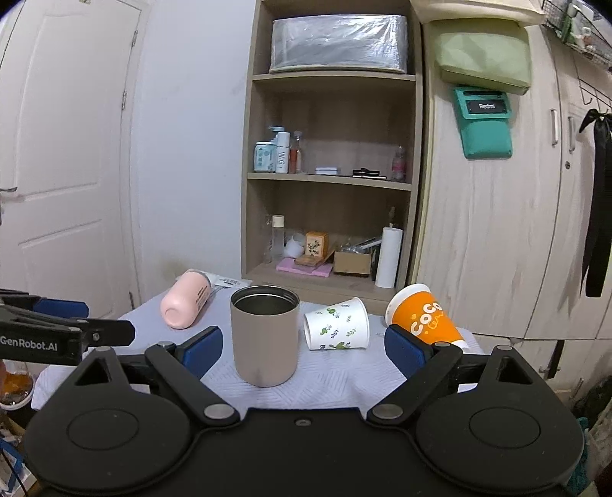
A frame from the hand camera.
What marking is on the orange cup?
White lettering that includes "COCO"
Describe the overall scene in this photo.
A black gripper with blue pads reaches toward a cloth-covered table holding several cups and tumblers, some upright and some on their sides. Behind the table is an open wooden shelving unit with assorted household items. A white door is on the left, and pale cabinet doors with bags hanging on them are on the right.
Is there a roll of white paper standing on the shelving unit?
Yes, a white roll stands upright on one of the shelves.
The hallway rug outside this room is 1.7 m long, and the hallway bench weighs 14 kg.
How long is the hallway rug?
The hallway rug is 1.7 m long.
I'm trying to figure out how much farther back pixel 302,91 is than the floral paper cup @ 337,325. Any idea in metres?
About 0.443 metres.
